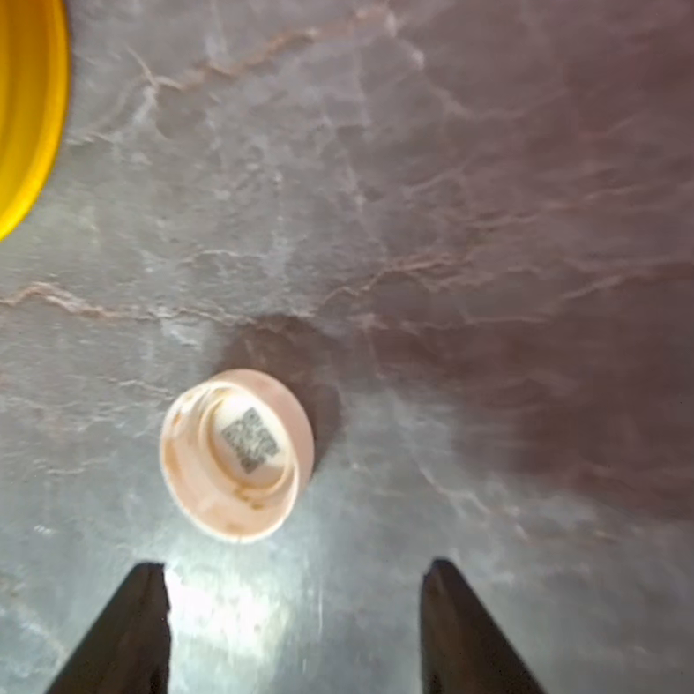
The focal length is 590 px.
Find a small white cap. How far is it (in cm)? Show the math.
Location: (235, 429)
Opposite edges: (171, 491), (307, 421)
Apparent size = sqrt((307 - 171)**2 + (491 - 421)**2) = 153 px
Actual size ~ 3.5 cm
Distance from the camera = focal length * actual size / apparent size = 590 * 3.5 / 153 = 13.5 cm
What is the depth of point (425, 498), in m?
0.121
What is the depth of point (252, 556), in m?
0.137
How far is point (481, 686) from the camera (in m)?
0.068
